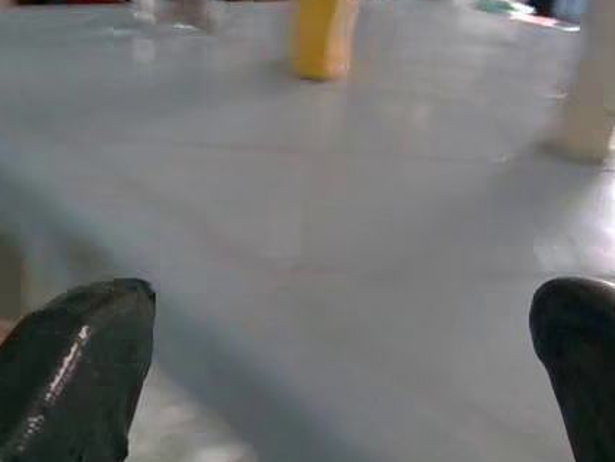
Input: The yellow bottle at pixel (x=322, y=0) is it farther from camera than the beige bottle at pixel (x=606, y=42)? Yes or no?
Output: yes
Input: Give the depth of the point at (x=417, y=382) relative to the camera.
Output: 6.9in
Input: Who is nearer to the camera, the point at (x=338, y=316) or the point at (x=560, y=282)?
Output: the point at (x=560, y=282)
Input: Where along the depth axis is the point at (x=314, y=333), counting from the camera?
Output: 7.5in
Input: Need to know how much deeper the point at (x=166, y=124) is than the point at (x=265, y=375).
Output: 6.6in
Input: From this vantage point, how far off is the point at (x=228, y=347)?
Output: 7.3in
